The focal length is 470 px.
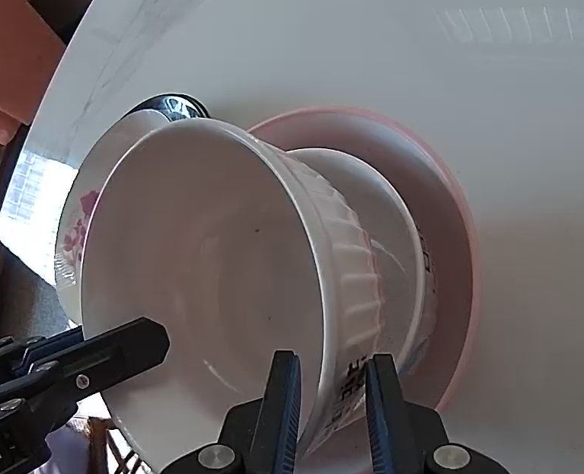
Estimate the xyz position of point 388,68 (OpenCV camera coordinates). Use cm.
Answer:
(5.8, -10.4, 27.0)

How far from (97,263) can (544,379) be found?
191 mm

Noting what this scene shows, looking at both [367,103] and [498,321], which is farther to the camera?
[367,103]

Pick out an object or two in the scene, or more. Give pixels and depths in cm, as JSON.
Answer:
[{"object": "pink plate", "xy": [448, 203], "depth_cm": 16.7}, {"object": "ribbed bowl", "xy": [212, 279], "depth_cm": 18.4}]

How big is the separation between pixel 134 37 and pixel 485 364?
1.669 feet

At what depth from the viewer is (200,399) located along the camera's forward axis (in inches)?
6.78

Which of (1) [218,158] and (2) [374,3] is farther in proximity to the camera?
(2) [374,3]

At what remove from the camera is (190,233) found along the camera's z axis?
0.584 ft

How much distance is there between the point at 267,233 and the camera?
175 millimetres

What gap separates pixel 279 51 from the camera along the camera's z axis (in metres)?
0.334

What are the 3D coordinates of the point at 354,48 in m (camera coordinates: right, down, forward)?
(0.040, -0.125, 0.291)

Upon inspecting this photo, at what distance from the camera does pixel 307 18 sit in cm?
32.7

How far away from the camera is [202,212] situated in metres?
0.175

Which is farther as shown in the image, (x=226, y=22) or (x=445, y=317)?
(x=226, y=22)

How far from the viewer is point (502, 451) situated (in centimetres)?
17.8

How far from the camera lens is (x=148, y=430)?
157 millimetres

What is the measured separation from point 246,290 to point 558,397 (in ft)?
0.463

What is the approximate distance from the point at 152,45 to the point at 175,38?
0.043 meters
